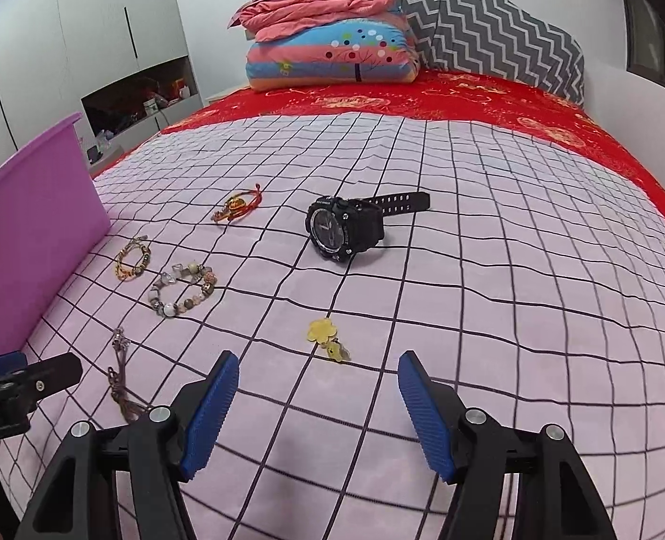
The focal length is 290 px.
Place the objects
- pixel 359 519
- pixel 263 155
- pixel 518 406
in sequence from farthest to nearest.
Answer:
pixel 263 155, pixel 518 406, pixel 359 519

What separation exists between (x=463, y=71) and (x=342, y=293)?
1592 millimetres

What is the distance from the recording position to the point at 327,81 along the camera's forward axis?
0.905 meters

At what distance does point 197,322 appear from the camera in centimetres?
21.1

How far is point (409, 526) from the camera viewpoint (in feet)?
0.330

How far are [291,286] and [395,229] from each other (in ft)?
0.367

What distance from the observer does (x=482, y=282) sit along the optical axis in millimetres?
211

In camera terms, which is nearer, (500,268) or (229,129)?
(500,268)

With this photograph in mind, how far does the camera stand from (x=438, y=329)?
0.604 ft

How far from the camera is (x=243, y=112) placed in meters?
0.759

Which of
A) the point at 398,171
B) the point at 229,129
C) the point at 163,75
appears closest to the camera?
the point at 398,171

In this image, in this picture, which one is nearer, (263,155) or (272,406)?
(272,406)

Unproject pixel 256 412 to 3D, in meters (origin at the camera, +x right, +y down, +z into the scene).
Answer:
(-0.045, 0.085, 0.155)

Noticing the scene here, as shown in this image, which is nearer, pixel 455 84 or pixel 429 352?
pixel 429 352

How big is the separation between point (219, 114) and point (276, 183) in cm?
66.8

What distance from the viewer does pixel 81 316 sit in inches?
8.72

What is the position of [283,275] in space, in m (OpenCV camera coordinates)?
(-0.040, 0.004, 0.240)

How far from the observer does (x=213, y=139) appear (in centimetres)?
55.7

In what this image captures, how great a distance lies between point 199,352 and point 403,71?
3.437ft

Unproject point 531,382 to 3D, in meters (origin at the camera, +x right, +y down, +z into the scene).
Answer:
(0.133, 0.071, 0.149)

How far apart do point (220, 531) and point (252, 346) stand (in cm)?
12.7

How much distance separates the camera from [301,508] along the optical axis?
11.4 centimetres

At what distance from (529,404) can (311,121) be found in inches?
23.67
